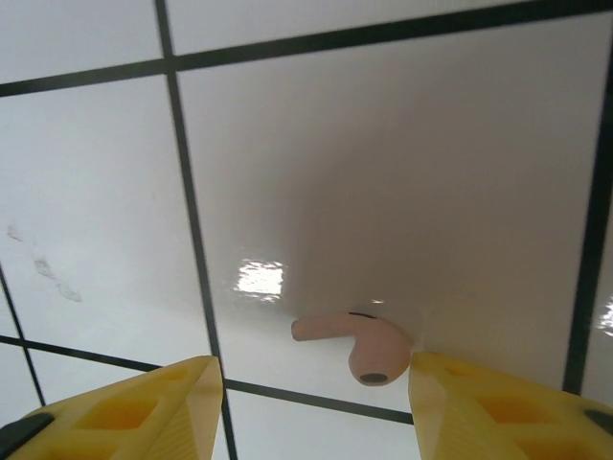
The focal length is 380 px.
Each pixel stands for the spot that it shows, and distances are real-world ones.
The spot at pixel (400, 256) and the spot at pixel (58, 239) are 4.7 in apart.
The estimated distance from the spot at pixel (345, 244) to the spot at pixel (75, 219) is 3.8 in.
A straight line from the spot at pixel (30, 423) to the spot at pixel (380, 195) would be 3.2 in long.
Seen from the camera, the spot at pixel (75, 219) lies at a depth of 5.1 in.
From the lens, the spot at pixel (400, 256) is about 3.7 in away.
